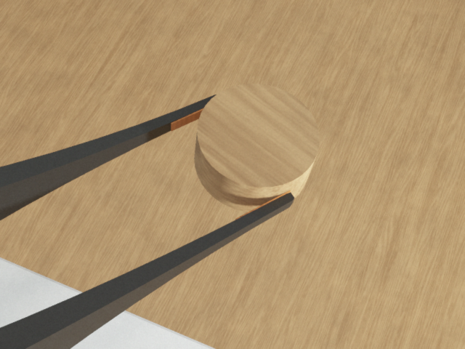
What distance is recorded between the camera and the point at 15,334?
0.223 metres

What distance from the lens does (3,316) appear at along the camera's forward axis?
1.775ft

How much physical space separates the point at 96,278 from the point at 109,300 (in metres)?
1.132

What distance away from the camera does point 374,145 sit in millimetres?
1433

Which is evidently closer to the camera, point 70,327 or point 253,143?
point 70,327

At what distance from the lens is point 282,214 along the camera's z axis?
4.508 ft

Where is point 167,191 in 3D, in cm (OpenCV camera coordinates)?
(-12.9, 3.4, 141.9)

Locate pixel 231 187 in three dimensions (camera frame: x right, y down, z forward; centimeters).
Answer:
(0.0, 0.5, 26.8)

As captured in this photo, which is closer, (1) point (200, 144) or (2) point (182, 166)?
(1) point (200, 144)

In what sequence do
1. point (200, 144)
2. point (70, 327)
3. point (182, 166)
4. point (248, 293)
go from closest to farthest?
point (70, 327)
point (200, 144)
point (248, 293)
point (182, 166)

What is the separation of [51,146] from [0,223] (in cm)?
19.3

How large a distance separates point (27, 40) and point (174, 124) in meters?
1.463

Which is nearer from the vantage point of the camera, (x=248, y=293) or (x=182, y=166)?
(x=248, y=293)

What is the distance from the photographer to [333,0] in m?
1.630

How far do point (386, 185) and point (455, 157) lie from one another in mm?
149

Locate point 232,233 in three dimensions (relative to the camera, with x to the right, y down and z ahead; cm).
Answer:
(0.0, 2.1, 26.0)

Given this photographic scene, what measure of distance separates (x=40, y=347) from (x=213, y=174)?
8.7 centimetres

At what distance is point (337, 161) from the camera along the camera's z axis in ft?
4.665

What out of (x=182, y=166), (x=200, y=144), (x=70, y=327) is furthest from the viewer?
(x=182, y=166)

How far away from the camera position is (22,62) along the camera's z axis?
161.4 centimetres

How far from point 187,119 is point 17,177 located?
0.070 m

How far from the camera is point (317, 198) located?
138.5 cm

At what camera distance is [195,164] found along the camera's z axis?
285 millimetres
